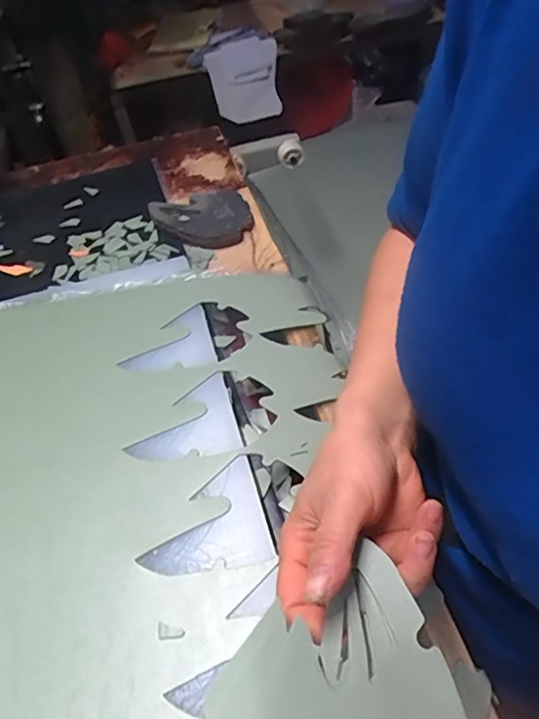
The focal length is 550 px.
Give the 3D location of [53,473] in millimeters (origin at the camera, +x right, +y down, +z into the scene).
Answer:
(-176, 93, 447)

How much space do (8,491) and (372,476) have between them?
0.31 meters

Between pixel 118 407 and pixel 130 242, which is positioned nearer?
pixel 118 407

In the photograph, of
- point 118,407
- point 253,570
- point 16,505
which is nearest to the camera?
point 253,570

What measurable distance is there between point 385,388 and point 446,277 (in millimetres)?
91

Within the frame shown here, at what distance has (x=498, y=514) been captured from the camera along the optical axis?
23.4 centimetres

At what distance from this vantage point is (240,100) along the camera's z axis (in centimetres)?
144.7

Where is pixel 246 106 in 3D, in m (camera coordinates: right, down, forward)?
(-0.061, -0.670, 1.451)

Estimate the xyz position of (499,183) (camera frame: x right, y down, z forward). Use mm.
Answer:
(100, -76, 237)

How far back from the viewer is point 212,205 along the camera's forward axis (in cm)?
70.9

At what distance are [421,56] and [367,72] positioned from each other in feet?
1.53

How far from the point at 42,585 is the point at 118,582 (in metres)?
0.06

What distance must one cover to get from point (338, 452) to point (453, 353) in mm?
81

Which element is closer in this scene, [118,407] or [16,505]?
[16,505]

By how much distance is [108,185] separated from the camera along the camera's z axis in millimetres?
783

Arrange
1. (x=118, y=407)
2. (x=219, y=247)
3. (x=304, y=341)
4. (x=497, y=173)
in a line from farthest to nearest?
1. (x=219, y=247)
2. (x=304, y=341)
3. (x=118, y=407)
4. (x=497, y=173)

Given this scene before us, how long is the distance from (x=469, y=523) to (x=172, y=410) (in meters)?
0.27

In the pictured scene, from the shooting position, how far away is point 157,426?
1.541 feet

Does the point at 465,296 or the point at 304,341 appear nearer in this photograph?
the point at 465,296

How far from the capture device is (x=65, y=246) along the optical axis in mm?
709

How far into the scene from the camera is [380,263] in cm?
41.3

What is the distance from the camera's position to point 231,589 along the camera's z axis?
376 mm

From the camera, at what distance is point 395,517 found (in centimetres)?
30.1
